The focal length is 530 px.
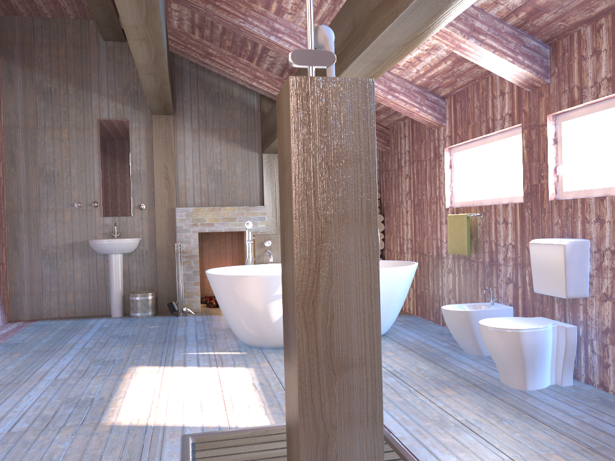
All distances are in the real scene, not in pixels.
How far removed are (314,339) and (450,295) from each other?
384 cm

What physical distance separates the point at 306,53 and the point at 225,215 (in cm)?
500

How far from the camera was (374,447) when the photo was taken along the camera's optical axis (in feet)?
5.19

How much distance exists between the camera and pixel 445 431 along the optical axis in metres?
2.64

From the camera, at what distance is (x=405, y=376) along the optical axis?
11.9ft

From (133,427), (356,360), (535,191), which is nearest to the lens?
(356,360)

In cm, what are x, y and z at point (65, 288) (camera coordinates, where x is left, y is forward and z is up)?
(294, 648, -71)

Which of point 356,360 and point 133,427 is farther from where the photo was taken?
point 133,427

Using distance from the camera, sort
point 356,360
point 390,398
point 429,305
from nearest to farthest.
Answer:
point 356,360 → point 390,398 → point 429,305

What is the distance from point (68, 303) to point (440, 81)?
4970 millimetres

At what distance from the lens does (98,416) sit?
300 centimetres

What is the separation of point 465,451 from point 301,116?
1.76m

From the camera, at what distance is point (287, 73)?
6115 millimetres

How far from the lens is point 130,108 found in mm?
6632

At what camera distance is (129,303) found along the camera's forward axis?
6.64m

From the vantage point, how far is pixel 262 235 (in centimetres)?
550

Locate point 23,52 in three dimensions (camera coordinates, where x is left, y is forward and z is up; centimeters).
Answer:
(340, 637, 213)

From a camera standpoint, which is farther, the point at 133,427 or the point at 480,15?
the point at 480,15

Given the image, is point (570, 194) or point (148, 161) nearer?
point (570, 194)

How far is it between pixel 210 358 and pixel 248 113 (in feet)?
12.2

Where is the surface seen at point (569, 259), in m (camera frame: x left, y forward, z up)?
(-1.60, 3.24, -0.17)

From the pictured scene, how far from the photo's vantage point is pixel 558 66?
11.5 feet

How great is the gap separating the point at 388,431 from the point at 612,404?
4.33 ft
